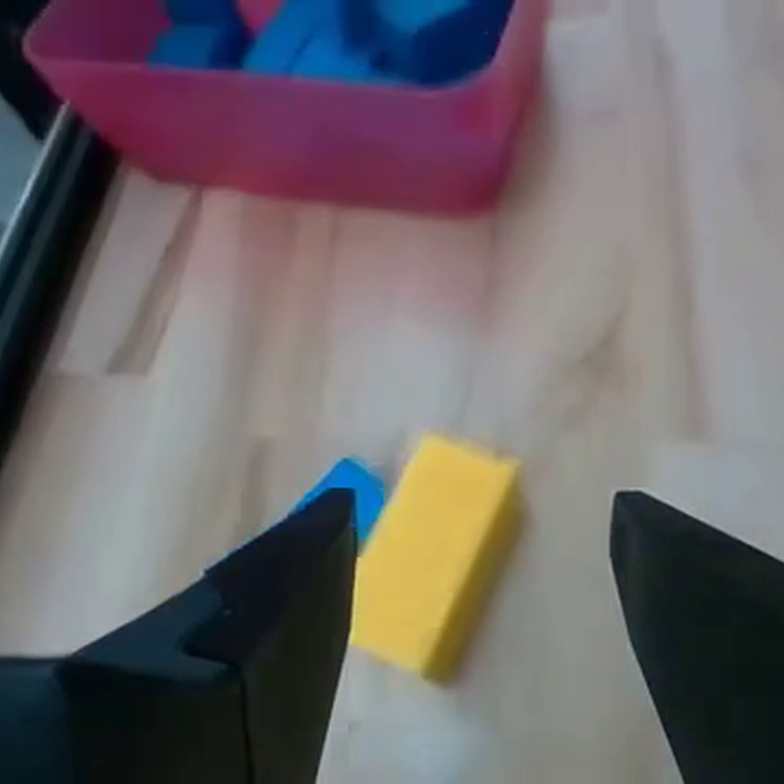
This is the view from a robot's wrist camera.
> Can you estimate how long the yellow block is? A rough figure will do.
63 mm
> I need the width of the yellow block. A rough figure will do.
39 mm
